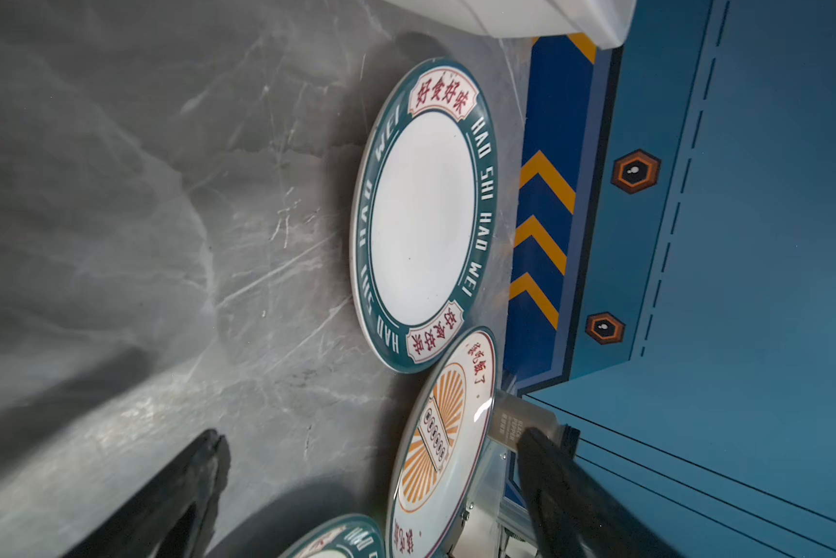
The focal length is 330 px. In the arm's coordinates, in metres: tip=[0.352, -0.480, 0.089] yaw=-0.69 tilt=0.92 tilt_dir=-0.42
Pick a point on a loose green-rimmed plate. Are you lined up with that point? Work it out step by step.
Loose green-rimmed plate: pixel (423, 214)
Spot straight below the gripper: (241, 369)
Offset right in the picture ≈ 0.134 m
Offset up in the picture ≈ 0.048 m
Picture right, in the arm's axes = (cos(yaw), sin(yaw)) = (cos(-0.69), sin(-0.69)) = (0.771, -0.637)
Picture up, in the arm's axes = (-sin(yaw), cos(yaw)) = (0.637, 0.771)
Move = offset right · picture right + offset up · picture up = 0.134 · (0.771, -0.637) + 0.048 · (0.637, 0.771) = (0.134, -0.048) m
New position = tip + move = (0.352, -0.480) + (0.134, -0.048) = (0.486, -0.528) m
Length of the move = √(0.134² + (-0.048)²) = 0.142 m
Lined up (within 0.02 m)? 0.142 ≥ 0.02, so no
